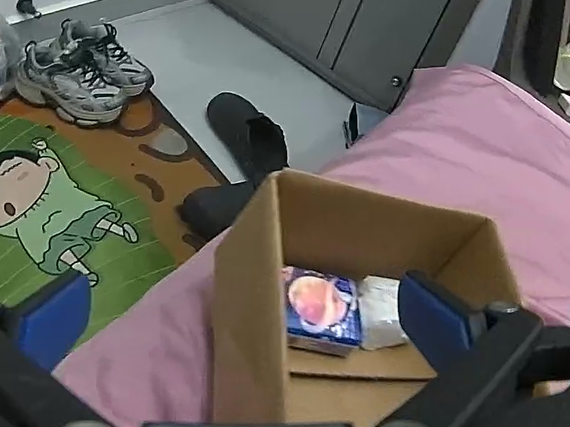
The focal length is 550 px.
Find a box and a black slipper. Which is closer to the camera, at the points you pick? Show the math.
Box: at (302, 220), depth ≈ 32.3 cm
Black slipper: at (254, 140), depth ≈ 112.1 cm
Compare the depths: 32.3 < 112.1
Answer: box
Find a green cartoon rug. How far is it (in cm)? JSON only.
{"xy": [19, 197], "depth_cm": 91.1}
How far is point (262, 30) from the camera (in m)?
1.609
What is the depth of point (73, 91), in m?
1.057
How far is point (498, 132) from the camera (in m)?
0.586
